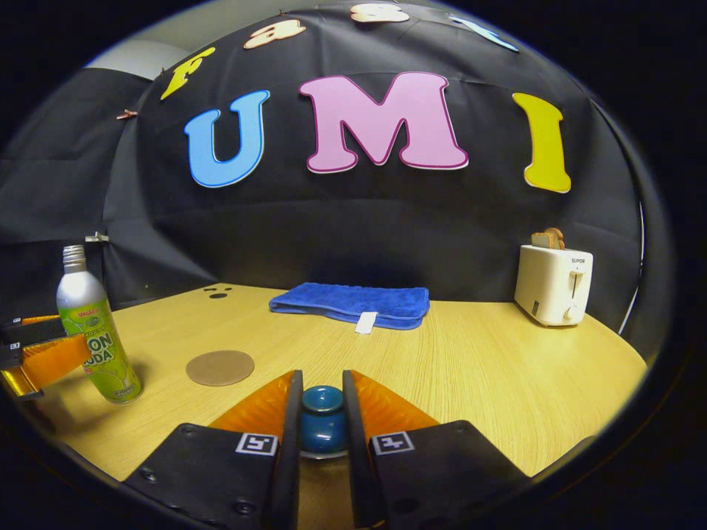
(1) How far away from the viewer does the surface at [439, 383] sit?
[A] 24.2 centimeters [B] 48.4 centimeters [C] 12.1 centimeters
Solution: A
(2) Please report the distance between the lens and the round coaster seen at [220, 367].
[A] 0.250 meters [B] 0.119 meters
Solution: A
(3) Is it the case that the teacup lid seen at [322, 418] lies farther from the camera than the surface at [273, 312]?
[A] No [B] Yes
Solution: A
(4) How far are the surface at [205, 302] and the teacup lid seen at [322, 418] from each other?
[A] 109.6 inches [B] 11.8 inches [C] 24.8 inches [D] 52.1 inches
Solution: C
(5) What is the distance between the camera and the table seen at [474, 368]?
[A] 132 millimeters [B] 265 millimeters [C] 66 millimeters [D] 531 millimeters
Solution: B
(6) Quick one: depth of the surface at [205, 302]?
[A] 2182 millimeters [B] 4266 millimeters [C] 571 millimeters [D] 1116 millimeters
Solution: C
